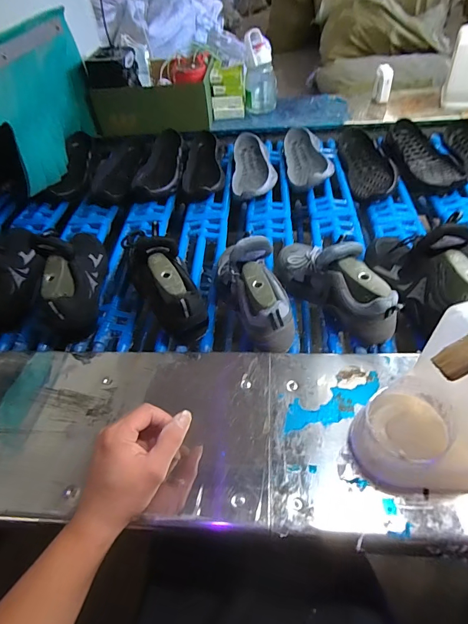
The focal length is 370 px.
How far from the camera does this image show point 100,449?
1.256 ft

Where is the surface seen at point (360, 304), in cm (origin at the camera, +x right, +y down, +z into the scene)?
(17.9, -1.0, 51.8)

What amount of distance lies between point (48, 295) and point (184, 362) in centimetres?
22.3

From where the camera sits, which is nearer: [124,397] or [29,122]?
[124,397]

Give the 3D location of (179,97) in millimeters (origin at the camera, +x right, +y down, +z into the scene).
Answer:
(-151, -594, 1010)

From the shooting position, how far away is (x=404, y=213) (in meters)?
0.804

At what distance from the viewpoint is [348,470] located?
0.419 meters

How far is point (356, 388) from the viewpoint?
19.12 inches

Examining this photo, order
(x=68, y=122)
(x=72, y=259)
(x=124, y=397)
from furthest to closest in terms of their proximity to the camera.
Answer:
(x=68, y=122) → (x=72, y=259) → (x=124, y=397)

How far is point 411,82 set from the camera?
225.1cm

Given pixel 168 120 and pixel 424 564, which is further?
pixel 168 120

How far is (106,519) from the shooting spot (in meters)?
0.353

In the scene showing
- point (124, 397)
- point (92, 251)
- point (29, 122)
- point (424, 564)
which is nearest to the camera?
point (124, 397)

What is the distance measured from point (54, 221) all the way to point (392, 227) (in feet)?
2.524

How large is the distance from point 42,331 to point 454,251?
671 mm

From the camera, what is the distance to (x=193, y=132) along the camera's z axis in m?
1.007

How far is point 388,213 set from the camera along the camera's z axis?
31.96 inches

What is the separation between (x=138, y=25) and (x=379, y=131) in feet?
6.829

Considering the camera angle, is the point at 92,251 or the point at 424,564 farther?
the point at 424,564

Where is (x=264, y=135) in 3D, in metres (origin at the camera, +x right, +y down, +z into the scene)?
(0.090, -0.515, 1.068)

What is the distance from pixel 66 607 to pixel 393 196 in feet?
3.010

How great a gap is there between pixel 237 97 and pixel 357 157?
16.16 inches

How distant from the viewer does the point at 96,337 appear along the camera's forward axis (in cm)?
61.4
